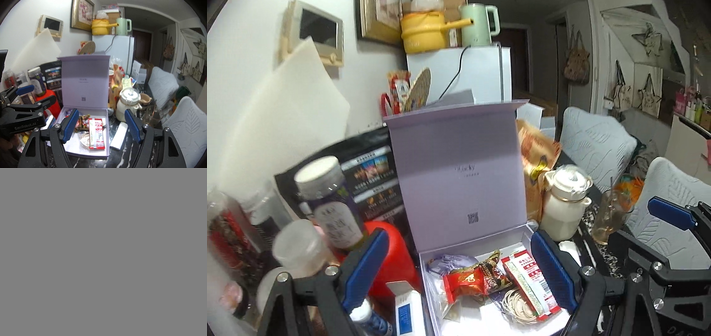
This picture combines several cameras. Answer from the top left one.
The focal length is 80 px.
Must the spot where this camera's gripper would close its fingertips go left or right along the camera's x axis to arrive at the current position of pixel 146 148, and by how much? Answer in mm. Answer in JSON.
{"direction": "right", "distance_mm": 37}

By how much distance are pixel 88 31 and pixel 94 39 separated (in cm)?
17.7

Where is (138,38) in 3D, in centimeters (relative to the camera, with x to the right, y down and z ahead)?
(166.6, -223.0, 277.9)

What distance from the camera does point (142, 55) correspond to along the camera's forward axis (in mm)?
3118

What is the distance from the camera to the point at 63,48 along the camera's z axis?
0.563 metres

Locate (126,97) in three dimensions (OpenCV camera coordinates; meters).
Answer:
(0.095, 0.036, 0.299)

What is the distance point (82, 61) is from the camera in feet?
1.082

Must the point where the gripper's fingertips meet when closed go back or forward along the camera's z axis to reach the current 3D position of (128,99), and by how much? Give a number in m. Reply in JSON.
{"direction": "forward", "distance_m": 0.155}

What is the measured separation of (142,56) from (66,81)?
373.6 cm

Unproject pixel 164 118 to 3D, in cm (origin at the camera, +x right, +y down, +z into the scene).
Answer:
(38.5, 18.7, 35.3)

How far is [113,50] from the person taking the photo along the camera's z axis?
2.813 feet

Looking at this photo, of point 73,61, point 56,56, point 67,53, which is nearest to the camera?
point 73,61

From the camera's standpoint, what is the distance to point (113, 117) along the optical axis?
15.24 inches

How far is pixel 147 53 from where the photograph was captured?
116.80 inches

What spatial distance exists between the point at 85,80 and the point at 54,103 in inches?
8.59

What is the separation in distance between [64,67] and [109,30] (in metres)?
0.804

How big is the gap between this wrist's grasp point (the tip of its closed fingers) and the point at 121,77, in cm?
19.5

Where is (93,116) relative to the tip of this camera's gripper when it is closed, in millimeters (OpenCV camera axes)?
(-45, 109, 256)

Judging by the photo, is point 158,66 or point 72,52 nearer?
point 72,52

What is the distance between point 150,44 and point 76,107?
385.0 cm

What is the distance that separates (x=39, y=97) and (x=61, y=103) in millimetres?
141

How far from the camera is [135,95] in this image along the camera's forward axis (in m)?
0.299

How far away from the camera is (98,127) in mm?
295

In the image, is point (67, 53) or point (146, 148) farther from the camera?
point (67, 53)

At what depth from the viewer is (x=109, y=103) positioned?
37.9 centimetres

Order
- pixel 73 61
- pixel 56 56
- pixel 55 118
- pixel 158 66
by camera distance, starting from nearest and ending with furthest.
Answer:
pixel 55 118 → pixel 73 61 → pixel 56 56 → pixel 158 66

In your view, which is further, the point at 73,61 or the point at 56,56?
the point at 56,56
